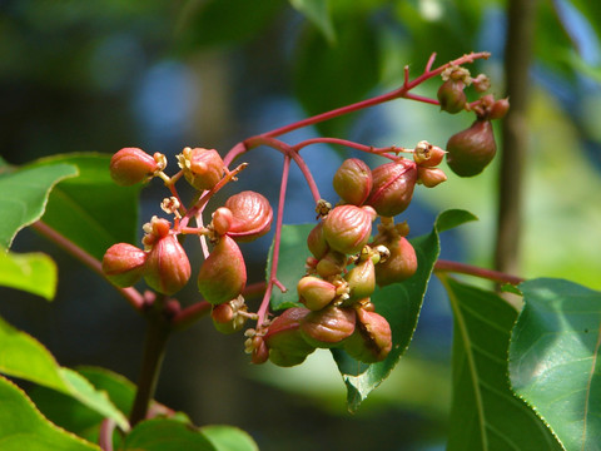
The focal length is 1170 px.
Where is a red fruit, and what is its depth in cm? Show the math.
Location: (223, 273)
Opposite edges: (214, 303), (231, 238)
Apparent size = sqrt((231 - 214)^2 + (303 - 238)^2) = 67 px
Physical size: about 1.2 cm
Depth = focal length * physical size / apparent size = 1170 * 1.2 / 67 = 21.0 cm
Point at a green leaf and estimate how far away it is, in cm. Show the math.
Location: (397, 313)
Opposite edges: (349, 409), (455, 211)
Apparent size = sqrt((455 - 349)^2 + (409 - 211)^2) = 225 px
Physical size: about 4.3 cm
Depth = focal length * physical size / apparent size = 1170 * 4.3 / 225 = 22.4 cm
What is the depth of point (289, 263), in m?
0.240
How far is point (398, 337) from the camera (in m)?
0.224
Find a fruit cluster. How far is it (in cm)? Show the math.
Location: (328, 242)
Opposite edges: (114, 283), (493, 155)
Apparent size = sqrt((493 - 114)^2 + (283 - 155)^2) = 400 px
Physical size: about 7.0 cm
Depth = focal length * physical size / apparent size = 1170 * 7.0 / 400 = 20.5 cm
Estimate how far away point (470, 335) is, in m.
0.260
